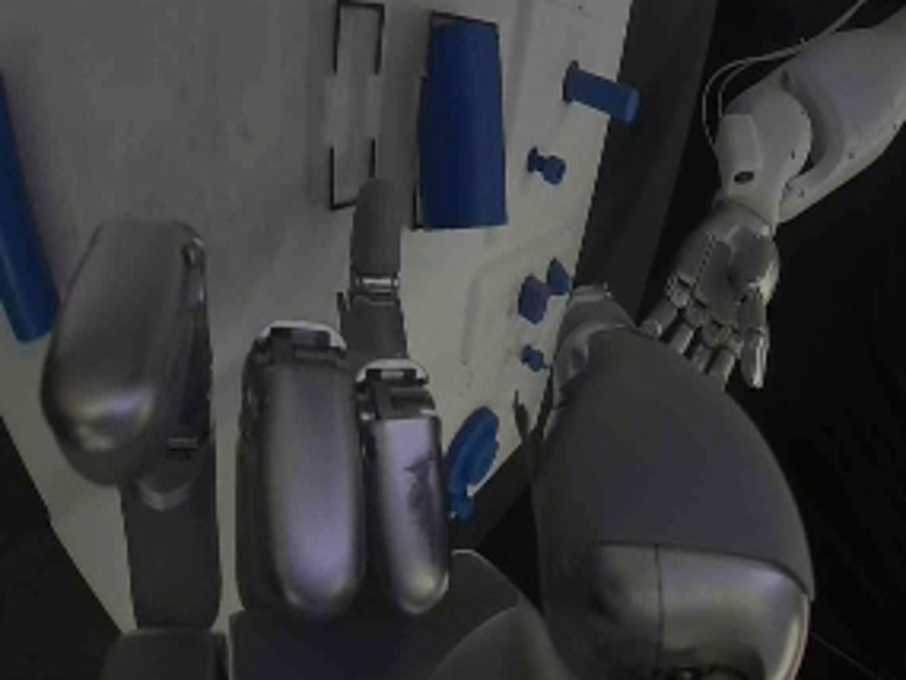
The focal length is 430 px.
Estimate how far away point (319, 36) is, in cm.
12.2
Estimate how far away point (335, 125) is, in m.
0.129
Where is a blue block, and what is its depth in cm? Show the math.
Position in the image: (459, 119)
Edges: (418, 122), (500, 122)
Size in pixels = 500 - 418 = 82 px
True size ≈ 3.0 cm
Depth = focal length × true size / size in pixels = 430 × 3.0 / 82 = 15.7 cm
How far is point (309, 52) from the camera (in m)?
0.122
